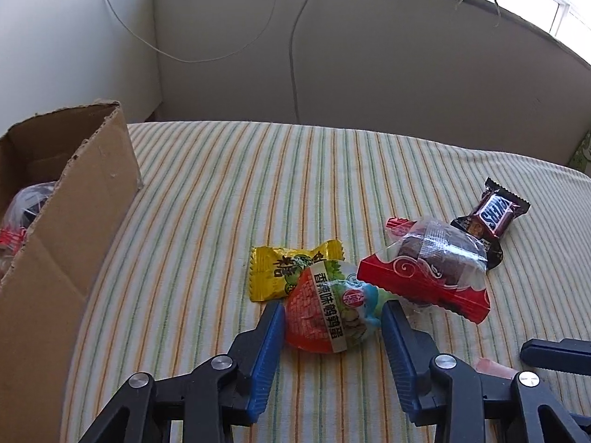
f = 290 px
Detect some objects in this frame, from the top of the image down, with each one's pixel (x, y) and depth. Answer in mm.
1. brown chocolate bar: [497, 206]; 174 mm
2. red clear wrapped snack: [429, 260]; 106 mm
3. yellow candy packet: [274, 272]; 134 mm

